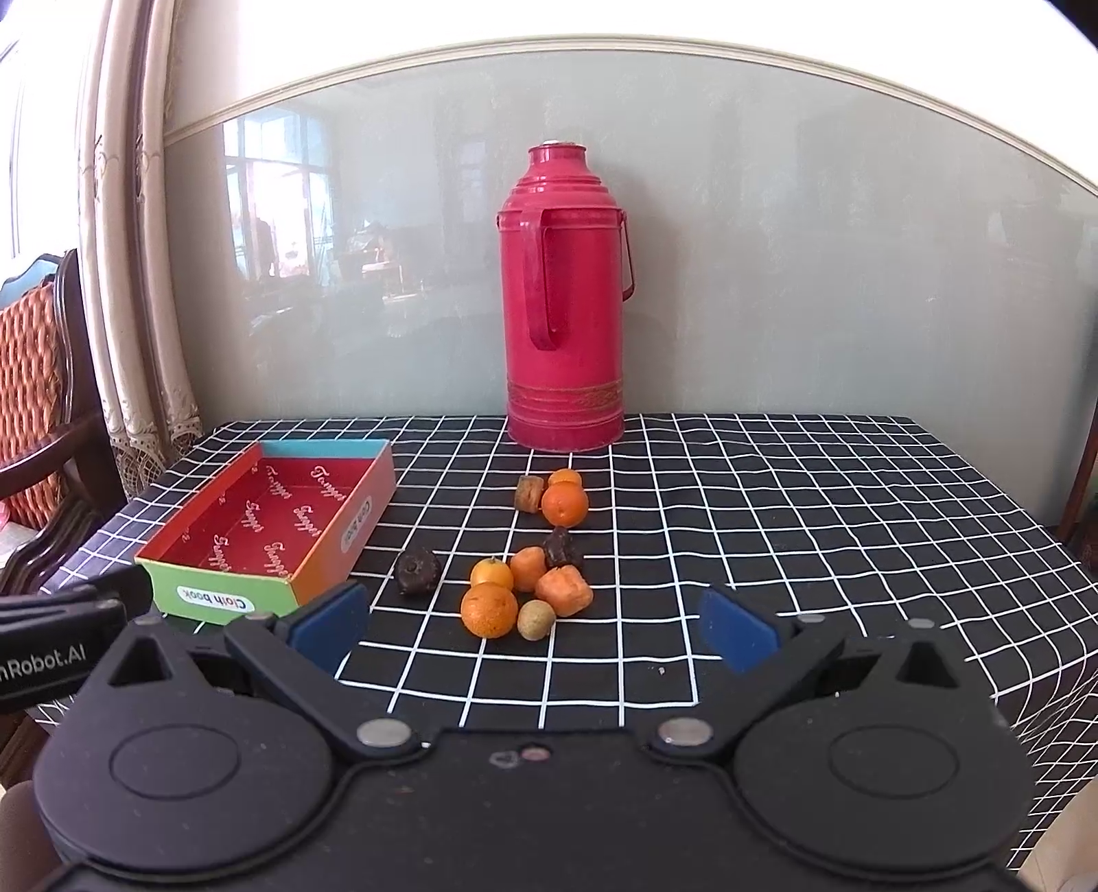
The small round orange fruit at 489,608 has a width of 4 centimetres.
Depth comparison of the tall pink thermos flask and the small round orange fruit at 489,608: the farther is the tall pink thermos flask.
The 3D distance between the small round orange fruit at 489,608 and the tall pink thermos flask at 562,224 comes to 39 centimetres.
